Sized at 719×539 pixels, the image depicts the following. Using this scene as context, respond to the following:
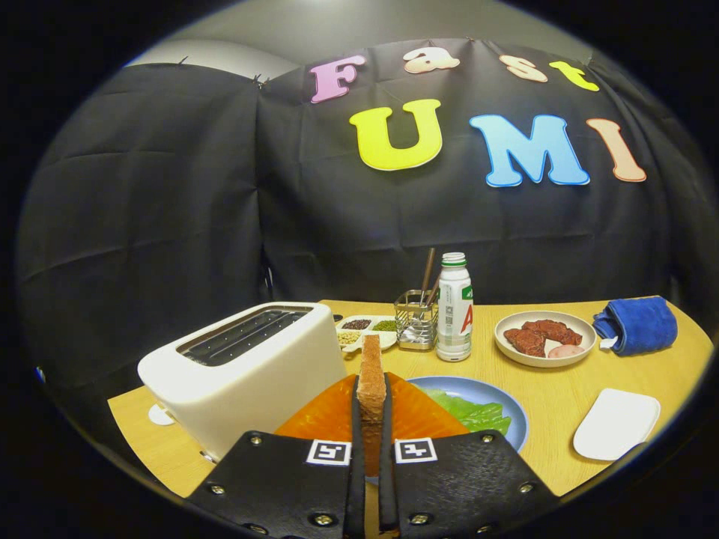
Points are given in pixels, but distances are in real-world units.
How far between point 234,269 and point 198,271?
0.504 ft

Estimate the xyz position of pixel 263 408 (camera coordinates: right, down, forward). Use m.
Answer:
(-0.073, 0.117, 0.139)

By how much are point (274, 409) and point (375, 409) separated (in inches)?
4.00

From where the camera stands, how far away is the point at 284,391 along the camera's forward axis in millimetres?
165

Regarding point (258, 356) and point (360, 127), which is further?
point (360, 127)

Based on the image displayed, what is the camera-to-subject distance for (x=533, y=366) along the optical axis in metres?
0.286

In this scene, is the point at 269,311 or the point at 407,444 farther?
the point at 269,311

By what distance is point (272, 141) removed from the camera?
2.663 ft

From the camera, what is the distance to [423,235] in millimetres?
686

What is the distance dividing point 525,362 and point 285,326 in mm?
350

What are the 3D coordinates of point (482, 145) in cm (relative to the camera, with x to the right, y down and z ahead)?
(36.5, -43.6, 56.6)

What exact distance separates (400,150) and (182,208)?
0.752 meters

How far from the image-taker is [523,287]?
0.596 metres

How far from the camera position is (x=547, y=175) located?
19.38 inches

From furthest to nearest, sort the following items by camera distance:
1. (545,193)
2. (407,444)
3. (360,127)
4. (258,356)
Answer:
(360,127)
(545,193)
(258,356)
(407,444)

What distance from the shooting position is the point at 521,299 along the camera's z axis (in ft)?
1.981

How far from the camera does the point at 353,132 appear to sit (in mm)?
710

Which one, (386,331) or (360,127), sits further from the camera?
(360,127)

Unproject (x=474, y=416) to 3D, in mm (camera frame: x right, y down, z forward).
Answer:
(128, 193, 201)

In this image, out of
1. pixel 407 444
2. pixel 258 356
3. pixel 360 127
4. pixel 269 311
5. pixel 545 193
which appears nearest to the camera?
pixel 407 444

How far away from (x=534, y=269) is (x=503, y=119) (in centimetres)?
55.9

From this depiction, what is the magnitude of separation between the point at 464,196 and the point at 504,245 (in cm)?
20.1

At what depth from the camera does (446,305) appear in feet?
1.176
